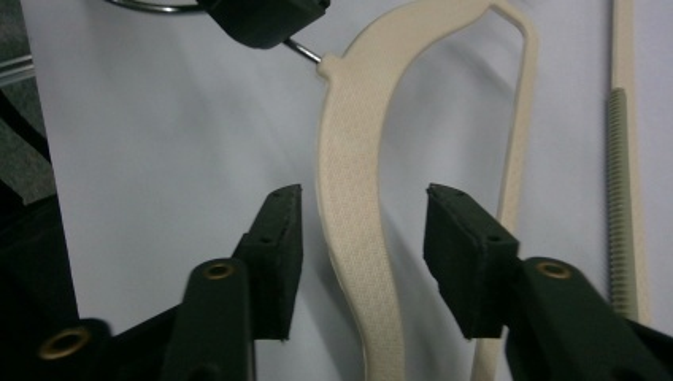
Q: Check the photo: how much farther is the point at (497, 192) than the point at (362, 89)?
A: About 3.7 cm
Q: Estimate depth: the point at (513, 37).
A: About 17.4 cm
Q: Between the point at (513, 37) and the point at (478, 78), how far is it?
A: About 3.7 cm
